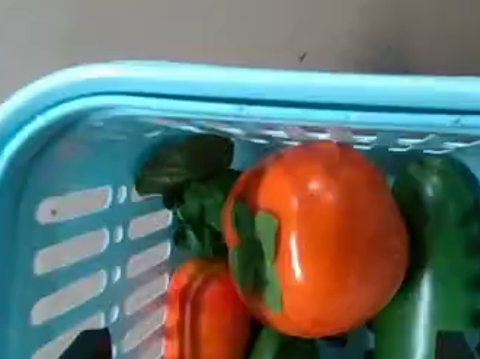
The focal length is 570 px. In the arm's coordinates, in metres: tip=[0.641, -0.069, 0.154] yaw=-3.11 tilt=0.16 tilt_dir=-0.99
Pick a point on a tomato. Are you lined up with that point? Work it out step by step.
Tomato: at (313, 241)
Spot straight below the gripper: (301, 283)
Offset right in the picture ≈ 0.006 m
Offset up in the picture ≈ 0.017 m
Picture right, in the arm's axes = (cos(yaw), sin(yaw)) = (cos(-3.11), sin(-3.11)) = (-1.000, -0.032)
Picture up, in the arm's axes = (-sin(yaw), cos(yaw)) = (0.032, -1.000)
Move = offset right × picture right + offset up × picture up = 0.006 × (-1.000, -0.032) + 0.017 × (0.032, -1.000) = (-0.005, -0.017) m
Target = tip + move = (0.641, -0.069) + (-0.005, -0.017) = (0.636, -0.086) m
Distance to move = √((-0.005)² + (-0.017)²) = 0.018 m
Lined up (within 0.02 m)? 0.018 < 0.02, so yes
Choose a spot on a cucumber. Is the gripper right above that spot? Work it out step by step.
Cucumber: at (416, 340)
Spot straight below the gripper: (301, 283)
Offset right in the picture ≈ 0.049 m
Offset up in the picture ≈ -0.036 m
Picture right, in the arm's axes = (cos(yaw), sin(yaw)) = (cos(-3.11), sin(-3.11)) = (-1.000, -0.032)
Picture up, in the arm's axes = (-sin(yaw), cos(yaw)) = (0.032, -1.000)
Move = offset right × picture right + offset up × picture up = 0.049 × (-1.000, -0.032) + (-0.036) × (0.032, -1.000) = (-0.050, 0.034) m
Target = tip + move = (0.641, -0.069) + (-0.050, 0.034) = (0.591, -0.035) m
Distance to move = √((-0.050)² + 0.034²) = 0.060 m
Lined up (within 0.02 m)? 0.060 ≥ 0.02, so no
